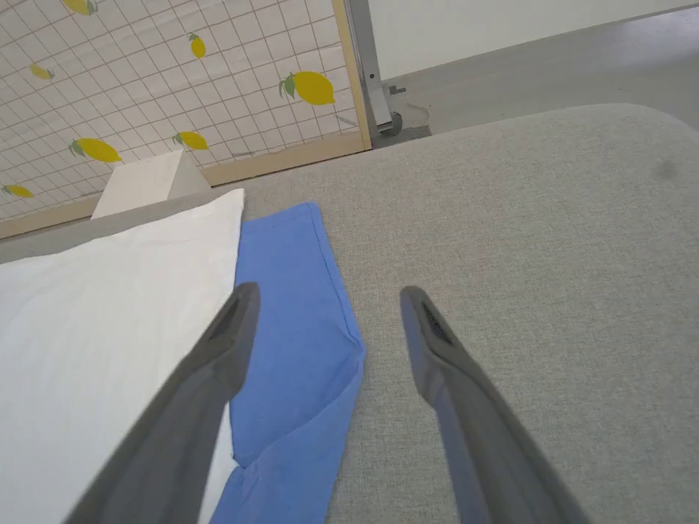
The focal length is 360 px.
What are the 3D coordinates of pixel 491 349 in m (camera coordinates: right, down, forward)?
(0.095, 0.059, 0.250)

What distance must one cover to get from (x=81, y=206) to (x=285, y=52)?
79.9cm

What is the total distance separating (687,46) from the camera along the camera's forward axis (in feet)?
3.059

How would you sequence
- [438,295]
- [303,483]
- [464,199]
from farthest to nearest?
[464,199], [438,295], [303,483]

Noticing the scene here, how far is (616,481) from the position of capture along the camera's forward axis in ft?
0.668

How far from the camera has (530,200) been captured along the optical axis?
318 millimetres

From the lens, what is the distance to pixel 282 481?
221 mm

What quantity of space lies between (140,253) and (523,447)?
1.322ft

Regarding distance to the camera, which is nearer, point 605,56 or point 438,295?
point 438,295

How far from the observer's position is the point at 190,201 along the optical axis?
1.450 feet

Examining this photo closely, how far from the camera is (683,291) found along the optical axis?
0.842ft

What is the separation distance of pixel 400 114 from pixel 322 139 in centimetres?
24.1

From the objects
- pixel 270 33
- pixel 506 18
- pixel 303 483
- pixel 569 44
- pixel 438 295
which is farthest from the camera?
pixel 569 44

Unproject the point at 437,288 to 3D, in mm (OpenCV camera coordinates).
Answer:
(67, 20, 281)

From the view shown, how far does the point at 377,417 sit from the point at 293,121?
0.781m

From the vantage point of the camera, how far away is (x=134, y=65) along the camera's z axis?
718 millimetres

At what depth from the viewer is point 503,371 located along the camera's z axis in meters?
0.241

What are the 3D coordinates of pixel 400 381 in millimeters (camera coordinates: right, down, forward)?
(34, 81, 247)

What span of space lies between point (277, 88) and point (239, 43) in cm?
12.0

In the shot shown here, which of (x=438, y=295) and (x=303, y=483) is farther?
(x=438, y=295)

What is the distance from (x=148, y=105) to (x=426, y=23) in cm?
69.3

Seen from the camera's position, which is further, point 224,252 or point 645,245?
point 224,252

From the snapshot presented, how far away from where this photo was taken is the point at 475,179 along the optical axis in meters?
0.343
